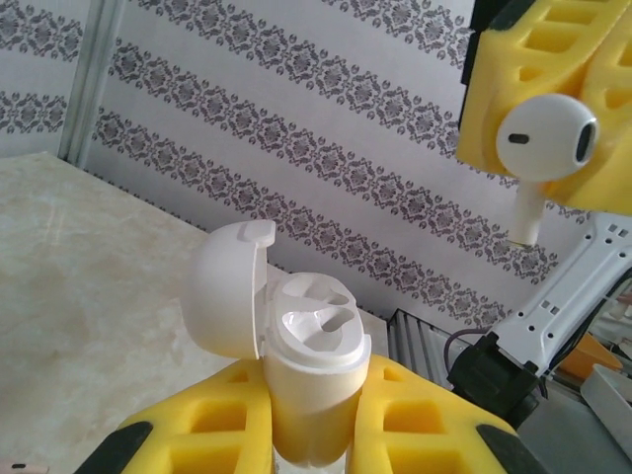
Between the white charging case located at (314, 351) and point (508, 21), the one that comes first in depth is the white charging case located at (314, 351).
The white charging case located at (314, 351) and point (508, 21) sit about 9.3 centimeters from each other.
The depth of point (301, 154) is 72.3 centimeters.
